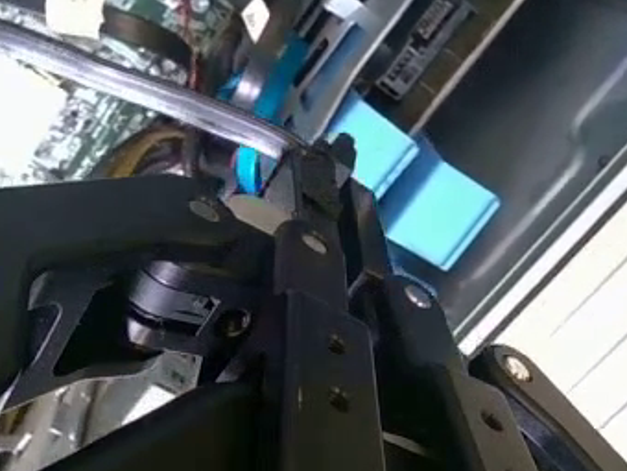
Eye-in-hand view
> What distance separates pixel (294,193) from the disk at (426,39) (meters)?
0.073 meters
> What distance separates pixel (214,283) from pixel (139,21) (meters)?
0.222 meters
> What distance separates pixel (539,274) from pixel (399,468) (meters)?
0.125 meters
> What distance separates pixel (415,303) from pixel (493,87) (meters)?
0.176 meters
> What distance separates pixel (415,303) from the camera (meters)?
0.121 meters
